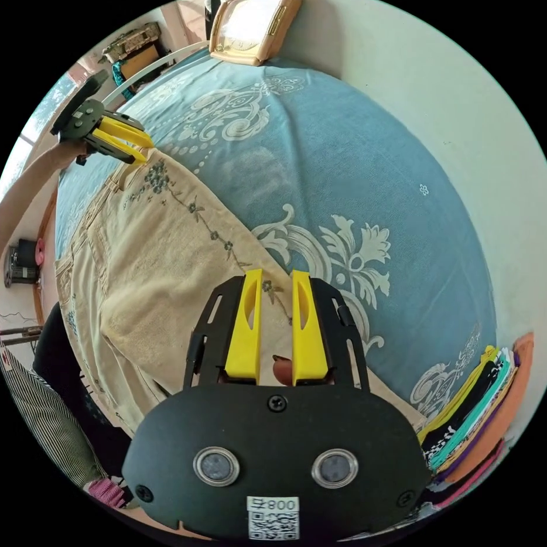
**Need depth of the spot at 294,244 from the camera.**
Approx. 18.9 centimetres.

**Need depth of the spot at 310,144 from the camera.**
Approx. 19.3 centimetres.

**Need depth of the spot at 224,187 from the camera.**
Approx. 19.8 centimetres.

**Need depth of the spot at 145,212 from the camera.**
Approx. 20.2 centimetres.

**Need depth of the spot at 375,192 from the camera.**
Approx. 18.5 centimetres.

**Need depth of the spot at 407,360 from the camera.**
Approx. 17.3 centimetres.

